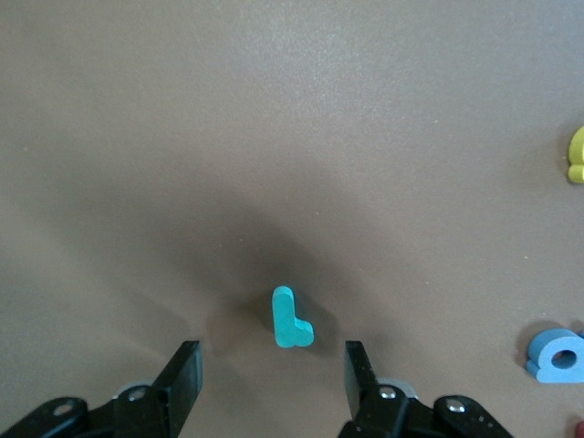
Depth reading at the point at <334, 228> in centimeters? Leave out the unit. 14.9
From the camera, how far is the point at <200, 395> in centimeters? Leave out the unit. 16.4
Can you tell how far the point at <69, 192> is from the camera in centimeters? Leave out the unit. 14.3
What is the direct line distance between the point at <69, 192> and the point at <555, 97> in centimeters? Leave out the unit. 20.0
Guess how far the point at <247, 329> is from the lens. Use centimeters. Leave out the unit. 15.8
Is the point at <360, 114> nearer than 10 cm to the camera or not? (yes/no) no
